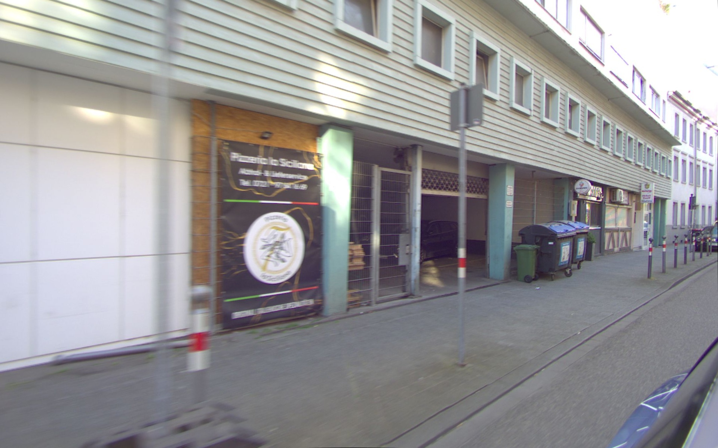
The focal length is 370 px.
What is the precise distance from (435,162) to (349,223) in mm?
2947

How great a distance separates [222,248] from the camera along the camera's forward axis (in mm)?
4889

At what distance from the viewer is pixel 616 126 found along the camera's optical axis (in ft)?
51.0

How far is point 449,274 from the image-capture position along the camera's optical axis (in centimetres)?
1050

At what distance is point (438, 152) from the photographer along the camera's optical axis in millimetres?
8538

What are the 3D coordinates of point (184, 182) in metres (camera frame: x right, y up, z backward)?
(-2.20, 0.46, -4.82)

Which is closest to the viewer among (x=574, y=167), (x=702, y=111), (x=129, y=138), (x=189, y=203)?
(x=129, y=138)

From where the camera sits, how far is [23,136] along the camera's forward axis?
3.79 metres

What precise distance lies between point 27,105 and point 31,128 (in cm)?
23

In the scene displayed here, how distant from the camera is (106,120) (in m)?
4.25

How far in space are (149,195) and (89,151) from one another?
749mm

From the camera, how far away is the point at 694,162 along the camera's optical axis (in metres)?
28.4

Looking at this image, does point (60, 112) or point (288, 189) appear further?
point (288, 189)

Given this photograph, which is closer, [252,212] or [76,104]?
[76,104]

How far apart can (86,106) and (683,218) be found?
3474cm

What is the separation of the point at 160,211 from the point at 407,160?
16.1 ft

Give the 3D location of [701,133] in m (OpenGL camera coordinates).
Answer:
(28.13, 6.75, -30.03)

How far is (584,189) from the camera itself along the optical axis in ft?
41.6

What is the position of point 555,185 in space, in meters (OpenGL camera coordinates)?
(7.26, 1.19, -13.38)

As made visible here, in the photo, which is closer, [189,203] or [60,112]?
[60,112]

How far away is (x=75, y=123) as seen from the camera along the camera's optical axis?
4.07 m

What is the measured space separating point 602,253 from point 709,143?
26359 millimetres

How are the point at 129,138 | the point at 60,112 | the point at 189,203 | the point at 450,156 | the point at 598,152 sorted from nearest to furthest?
the point at 60,112
the point at 129,138
the point at 189,203
the point at 450,156
the point at 598,152
